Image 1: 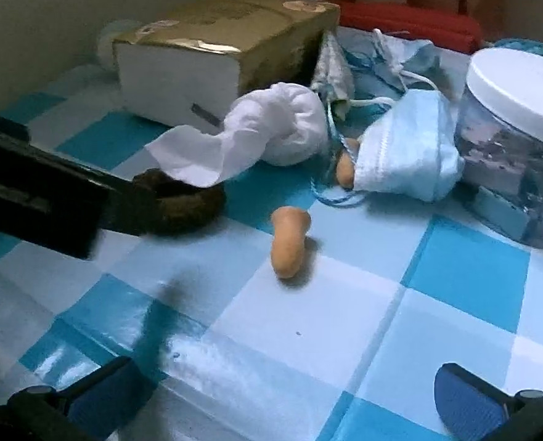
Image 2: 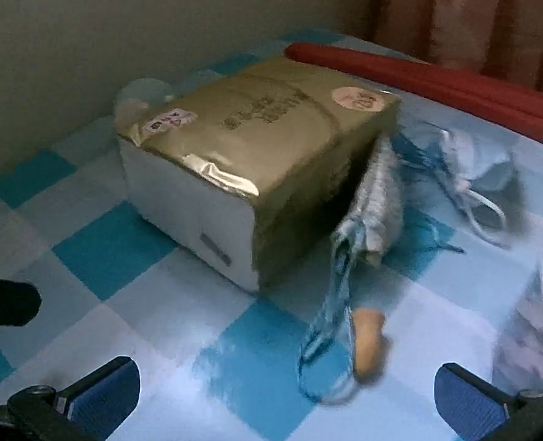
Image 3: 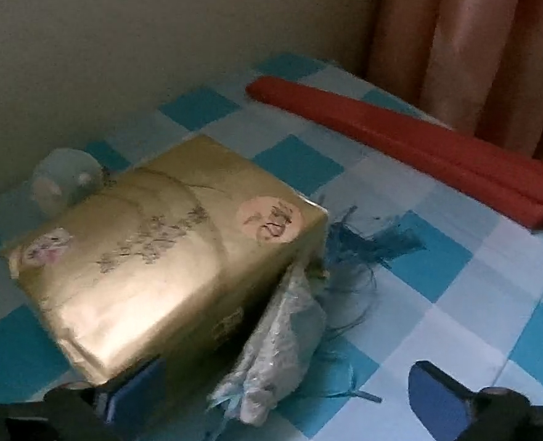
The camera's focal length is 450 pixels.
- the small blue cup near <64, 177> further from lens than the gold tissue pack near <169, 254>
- yes
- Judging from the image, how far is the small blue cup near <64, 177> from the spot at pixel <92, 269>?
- approx. 9.9 centimetres
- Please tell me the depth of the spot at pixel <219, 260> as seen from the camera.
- approx. 19.3 centimetres
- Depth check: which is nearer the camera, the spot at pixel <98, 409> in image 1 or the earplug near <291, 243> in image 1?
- the spot at pixel <98, 409> in image 1
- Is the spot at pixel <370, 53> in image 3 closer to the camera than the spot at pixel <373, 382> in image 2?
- no
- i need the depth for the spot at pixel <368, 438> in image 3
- approx. 19.9 centimetres
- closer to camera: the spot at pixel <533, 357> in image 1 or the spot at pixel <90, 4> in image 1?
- the spot at pixel <533, 357> in image 1
